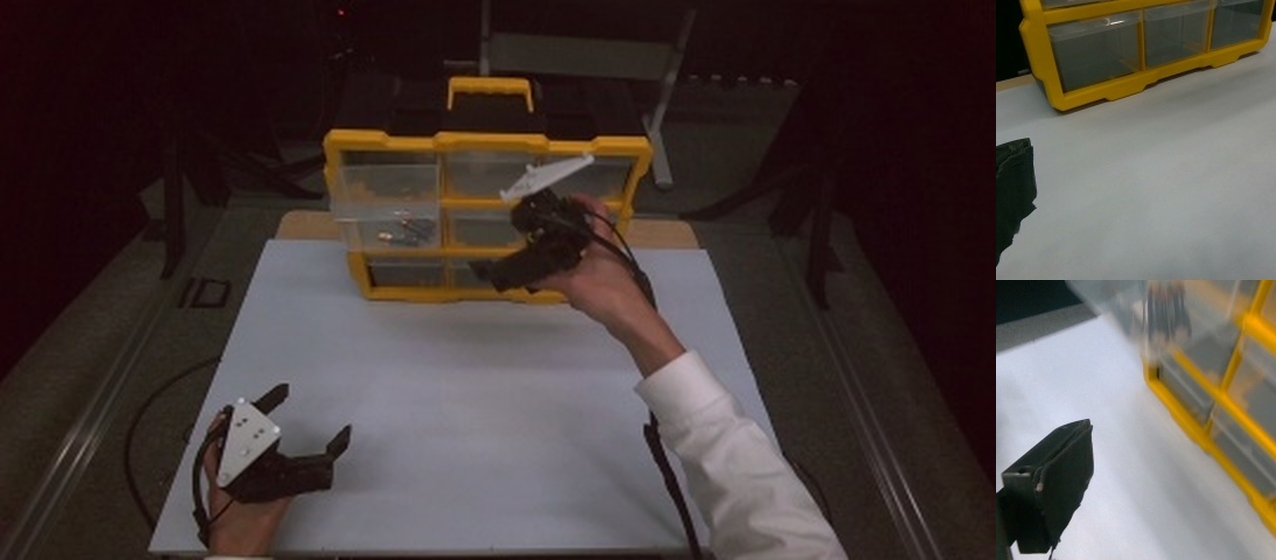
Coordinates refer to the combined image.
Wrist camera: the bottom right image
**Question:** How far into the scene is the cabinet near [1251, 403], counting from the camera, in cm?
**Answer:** Approx. 23.0cm

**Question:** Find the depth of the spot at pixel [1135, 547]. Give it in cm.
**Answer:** Approx. 30.1cm

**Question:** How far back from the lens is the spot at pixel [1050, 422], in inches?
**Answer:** Approx. 15.5in

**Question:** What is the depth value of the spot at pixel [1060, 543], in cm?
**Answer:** Approx. 30.9cm

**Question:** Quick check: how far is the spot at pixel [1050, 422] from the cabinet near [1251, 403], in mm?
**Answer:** Approx. 287mm

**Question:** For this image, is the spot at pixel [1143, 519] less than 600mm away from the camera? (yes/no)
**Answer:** Yes

